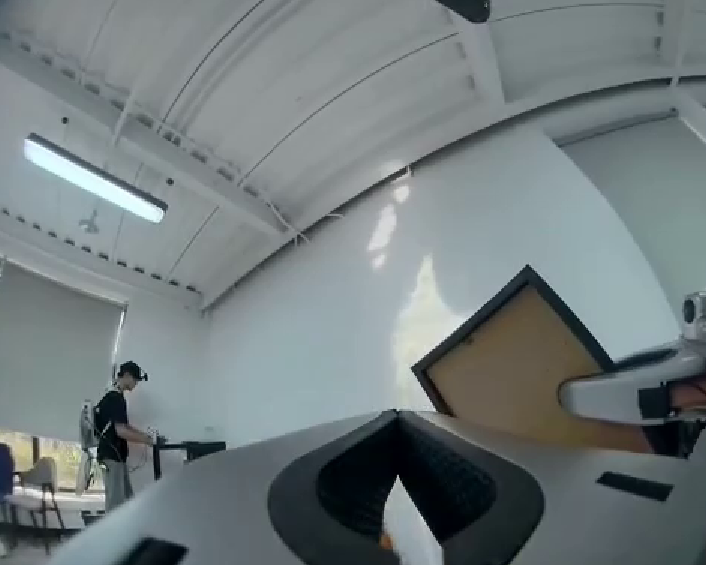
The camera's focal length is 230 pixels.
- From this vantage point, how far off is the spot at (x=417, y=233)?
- 1.443 metres
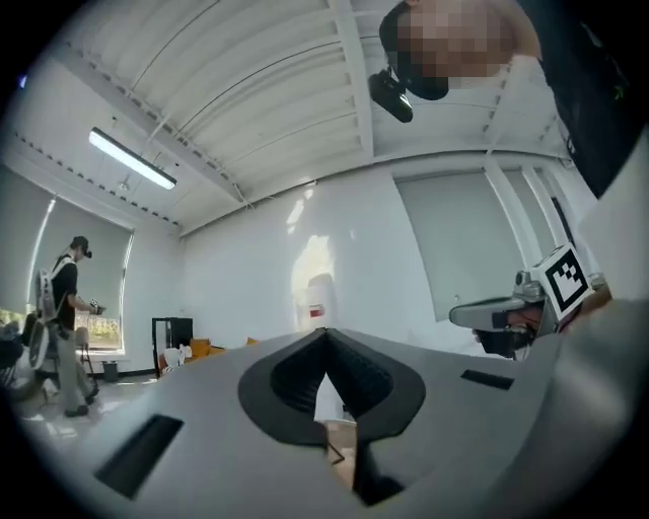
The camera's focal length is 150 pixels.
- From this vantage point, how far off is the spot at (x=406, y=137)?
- 1.559 metres
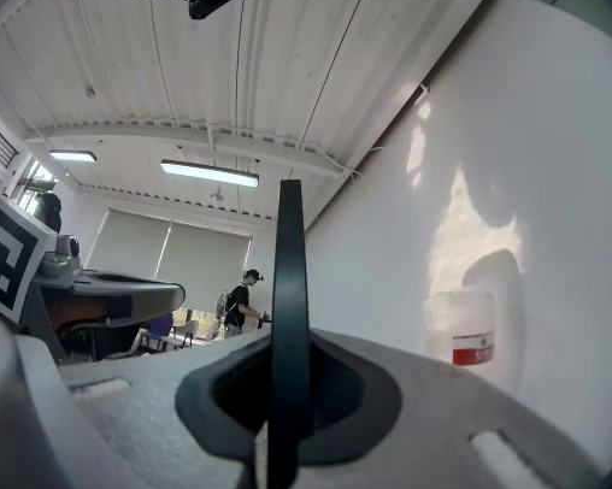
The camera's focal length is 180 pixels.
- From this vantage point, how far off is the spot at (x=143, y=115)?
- 1.333 metres
